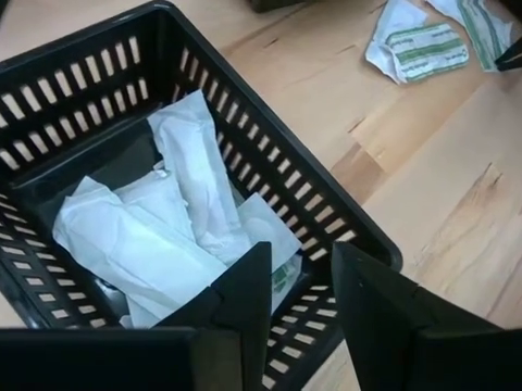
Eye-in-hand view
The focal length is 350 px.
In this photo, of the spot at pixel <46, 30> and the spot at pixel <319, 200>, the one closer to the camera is the spot at pixel <319, 200>.
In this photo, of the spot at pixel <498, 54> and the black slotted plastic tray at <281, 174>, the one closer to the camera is the black slotted plastic tray at <281, 174>.
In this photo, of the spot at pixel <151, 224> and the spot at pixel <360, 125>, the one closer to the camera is the spot at pixel <151, 224>.
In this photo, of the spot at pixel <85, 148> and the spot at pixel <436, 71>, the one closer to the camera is the spot at pixel <85, 148>.
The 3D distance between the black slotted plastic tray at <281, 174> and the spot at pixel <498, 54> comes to 25.8 cm.
